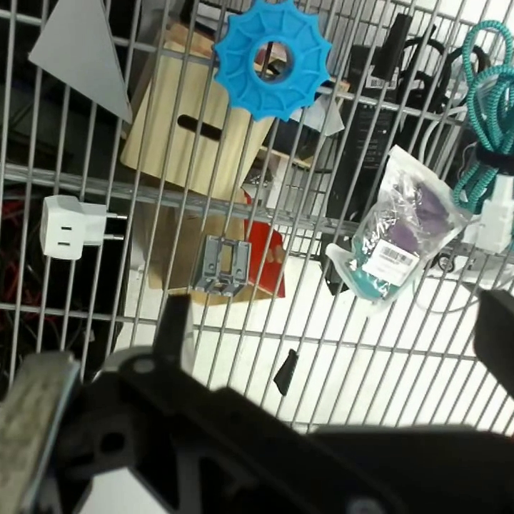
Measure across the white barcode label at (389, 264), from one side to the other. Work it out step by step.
Real size ≈ 3.3 cm
Opposite edges: (382, 279), (399, 247)
Apparent size = sqrt((399 - 382)^2 + (279 - 247)^2) = 36 px
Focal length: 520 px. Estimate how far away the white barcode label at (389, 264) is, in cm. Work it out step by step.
Distance = focal length * real size / apparent size = 520 * 3.3 / 36 = 47.7 cm
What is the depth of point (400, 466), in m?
0.087
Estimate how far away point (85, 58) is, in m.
0.339
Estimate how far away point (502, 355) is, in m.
0.145
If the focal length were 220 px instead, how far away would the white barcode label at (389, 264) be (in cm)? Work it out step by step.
Distance = focal length * real size / apparent size = 220 * 3.3 / 36 = 20.2 cm
